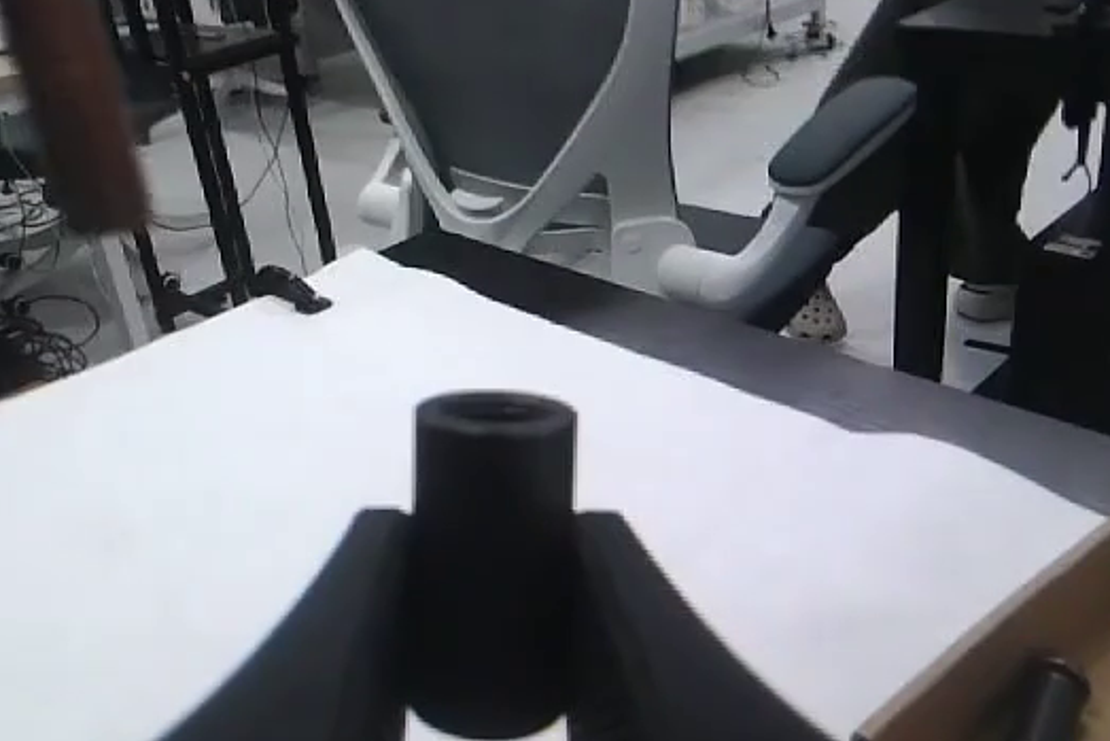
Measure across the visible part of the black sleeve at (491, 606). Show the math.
Real span ≈ 3.6 cm
Opposite edges: (484, 740), (503, 392)
Apparent span = √((503 - 484)² + (740 - 392)²) = 349 px
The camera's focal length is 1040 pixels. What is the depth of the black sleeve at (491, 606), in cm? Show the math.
Depth = focal length · real span / apparent span = 1040 · 3.6 / 349 = 10.7 cm
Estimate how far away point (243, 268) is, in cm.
223.4
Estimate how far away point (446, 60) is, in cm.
118.0
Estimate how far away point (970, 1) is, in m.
1.310
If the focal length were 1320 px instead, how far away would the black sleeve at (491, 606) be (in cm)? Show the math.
Depth = focal length · real span / apparent span = 1320 · 3.6 / 349 = 13.6 cm
